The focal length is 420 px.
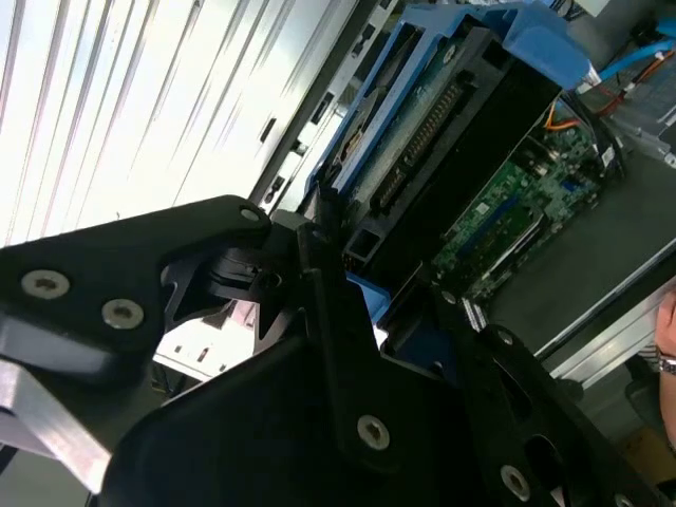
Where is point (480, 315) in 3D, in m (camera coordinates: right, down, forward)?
(0.194, 0.086, 0.564)

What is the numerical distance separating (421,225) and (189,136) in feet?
1.48

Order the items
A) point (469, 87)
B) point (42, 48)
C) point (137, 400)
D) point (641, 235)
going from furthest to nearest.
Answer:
point (42, 48)
point (641, 235)
point (469, 87)
point (137, 400)

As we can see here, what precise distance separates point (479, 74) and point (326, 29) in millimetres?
388

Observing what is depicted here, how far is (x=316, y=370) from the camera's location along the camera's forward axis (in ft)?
0.25

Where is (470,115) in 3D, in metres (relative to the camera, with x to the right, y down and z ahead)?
(0.035, -0.035, 0.108)

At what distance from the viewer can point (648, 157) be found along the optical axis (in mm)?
453

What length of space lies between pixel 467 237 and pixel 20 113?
0.57 m

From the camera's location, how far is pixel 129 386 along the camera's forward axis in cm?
6.6

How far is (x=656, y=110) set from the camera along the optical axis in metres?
0.35

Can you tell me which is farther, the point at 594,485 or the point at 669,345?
the point at 669,345

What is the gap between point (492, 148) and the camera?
0.361ft

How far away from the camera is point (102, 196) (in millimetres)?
550

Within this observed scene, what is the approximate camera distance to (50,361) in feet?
0.20

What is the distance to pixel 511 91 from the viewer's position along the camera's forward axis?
0.339ft

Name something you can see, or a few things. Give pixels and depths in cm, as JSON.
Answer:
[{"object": "disk", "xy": [444, 138], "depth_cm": 11.3}]

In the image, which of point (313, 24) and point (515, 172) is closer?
point (313, 24)

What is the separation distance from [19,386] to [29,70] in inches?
21.86
